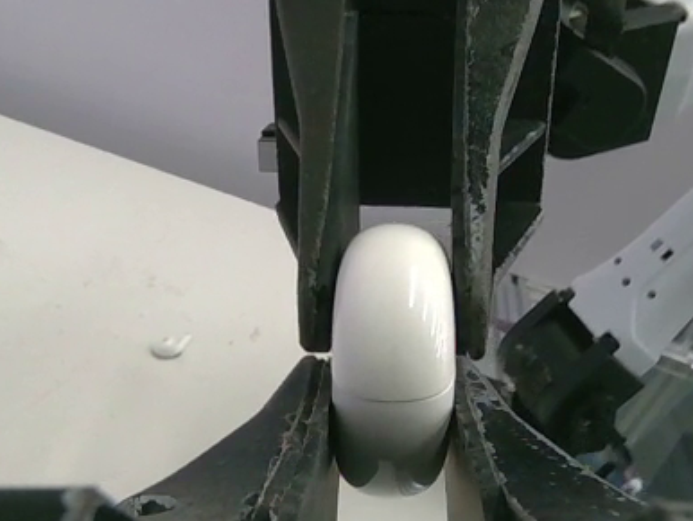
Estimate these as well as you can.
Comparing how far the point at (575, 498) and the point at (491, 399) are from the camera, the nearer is the point at (575, 498).
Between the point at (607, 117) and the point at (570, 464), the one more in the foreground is the point at (570, 464).
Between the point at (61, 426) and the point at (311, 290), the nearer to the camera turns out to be the point at (311, 290).
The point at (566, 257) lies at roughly seventy-eight centimetres from the camera.
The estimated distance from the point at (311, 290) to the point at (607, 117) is twenty centimetres.
